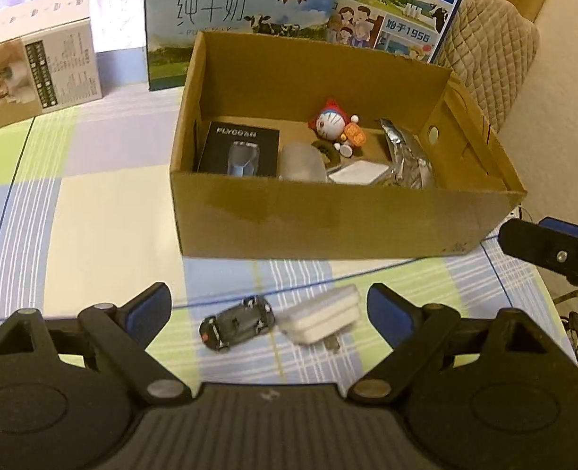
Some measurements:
How far away does the quilted chair located at (497, 43) sit from the point where this was shot?
It's 634 millimeters away.
How far away does the open cardboard box located at (327, 218) sit from the point where this was shot?
It's 289 millimeters away.
How far away does the silver foil pouch located at (407, 159) sit from the point where this was shot?
It's 413 millimeters away.
How far away does the white plug adapter located at (321, 314) sit from the point where this was shot?
It's 272 millimeters away.
How far away does the white-brown box located at (39, 58) sit from the point where this was shot?
It's 316 millimeters away.
How far away does the small dark toy car located at (237, 322) sit from the point where this was shot?
It's 297 millimeters away.
